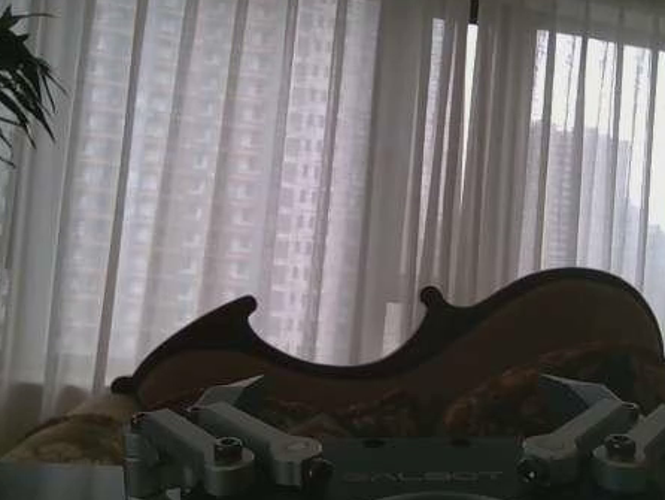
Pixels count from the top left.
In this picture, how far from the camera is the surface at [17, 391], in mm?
2165
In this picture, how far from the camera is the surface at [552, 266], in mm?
2370
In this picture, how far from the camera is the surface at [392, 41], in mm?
2342
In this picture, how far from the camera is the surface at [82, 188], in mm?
2200
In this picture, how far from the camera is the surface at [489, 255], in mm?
2361
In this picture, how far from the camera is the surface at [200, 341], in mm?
1656
